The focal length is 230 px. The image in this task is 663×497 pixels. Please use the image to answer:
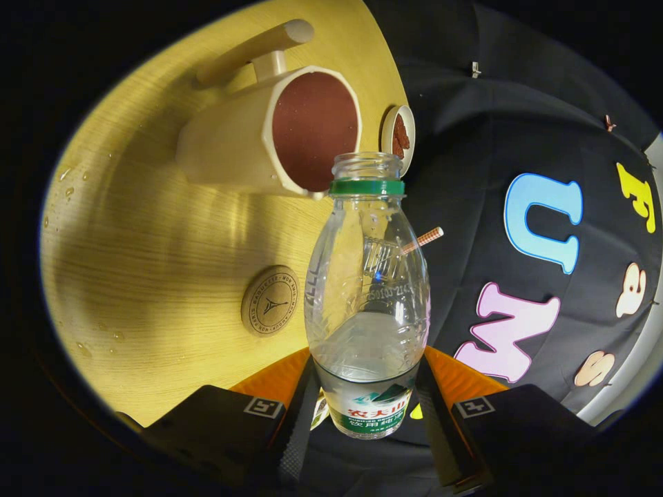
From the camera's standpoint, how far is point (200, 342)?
0.193m

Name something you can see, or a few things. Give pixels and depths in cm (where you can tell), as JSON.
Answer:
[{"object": "wooden table", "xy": [150, 235]}, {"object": "uncapped plastic bottle", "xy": [367, 290], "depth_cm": 9.2}, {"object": "cream cup", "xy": [268, 134]}, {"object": "round coaster", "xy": [270, 301], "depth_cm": 28.2}]

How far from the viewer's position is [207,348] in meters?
0.200

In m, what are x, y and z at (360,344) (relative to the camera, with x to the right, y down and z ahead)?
(0.012, 0.050, 0.094)

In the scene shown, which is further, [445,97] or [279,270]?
[445,97]

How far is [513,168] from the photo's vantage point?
50.1cm

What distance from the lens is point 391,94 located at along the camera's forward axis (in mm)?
421

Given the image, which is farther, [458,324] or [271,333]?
[458,324]

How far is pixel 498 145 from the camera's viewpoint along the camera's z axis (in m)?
0.529

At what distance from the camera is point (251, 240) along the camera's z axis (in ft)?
0.805

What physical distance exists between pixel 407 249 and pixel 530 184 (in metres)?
0.719

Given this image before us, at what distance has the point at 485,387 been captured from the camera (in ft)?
0.222

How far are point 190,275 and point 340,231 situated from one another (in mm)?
168

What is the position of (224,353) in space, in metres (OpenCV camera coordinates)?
(-0.134, 0.137, 0.220)

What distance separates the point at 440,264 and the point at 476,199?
0.251m

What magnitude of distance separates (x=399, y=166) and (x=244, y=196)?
179mm

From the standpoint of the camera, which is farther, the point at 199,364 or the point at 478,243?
the point at 478,243

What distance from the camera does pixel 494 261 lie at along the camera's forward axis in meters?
0.511
